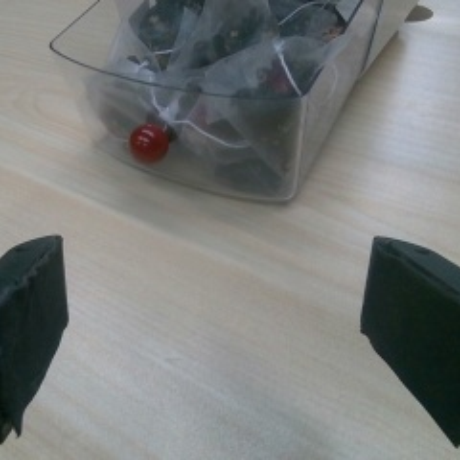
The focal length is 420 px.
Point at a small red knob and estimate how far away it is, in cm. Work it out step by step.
Location: (150, 140)
Endpoints: (129, 142), (169, 142)
Apparent size = 169 - 129 = 40 px
Real size ≈ 1.7 cm
Depth = focal length · real size / apparent size = 420 · 1.7 / 40 = 17.9 cm
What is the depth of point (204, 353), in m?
0.14
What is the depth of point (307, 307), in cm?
15.5
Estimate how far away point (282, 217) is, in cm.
18.9
